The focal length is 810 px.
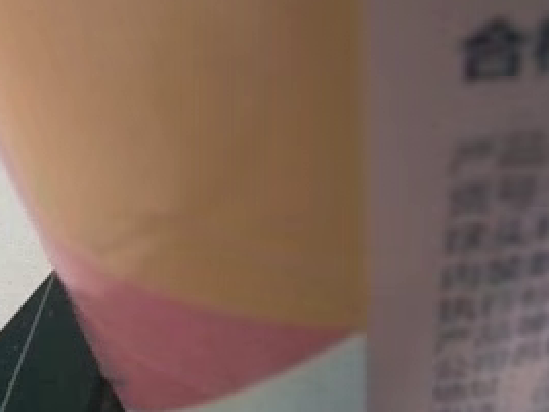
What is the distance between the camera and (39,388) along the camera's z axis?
0.07m

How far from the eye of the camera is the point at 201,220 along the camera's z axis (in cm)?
5.2

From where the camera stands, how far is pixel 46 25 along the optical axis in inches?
1.88

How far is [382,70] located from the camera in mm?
43

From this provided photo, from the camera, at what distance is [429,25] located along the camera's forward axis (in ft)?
0.14

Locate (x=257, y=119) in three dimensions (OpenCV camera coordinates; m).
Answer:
(-0.001, -0.005, 0.046)

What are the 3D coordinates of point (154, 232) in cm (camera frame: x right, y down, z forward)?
(-0.8, 0.2, 5.5)

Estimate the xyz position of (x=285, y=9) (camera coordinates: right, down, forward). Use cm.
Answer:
(0.1, -1.0, 4.2)

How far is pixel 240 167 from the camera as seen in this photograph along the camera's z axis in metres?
0.05

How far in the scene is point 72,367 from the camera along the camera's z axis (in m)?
0.07

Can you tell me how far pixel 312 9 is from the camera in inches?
1.64

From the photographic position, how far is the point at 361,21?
4.1 centimetres
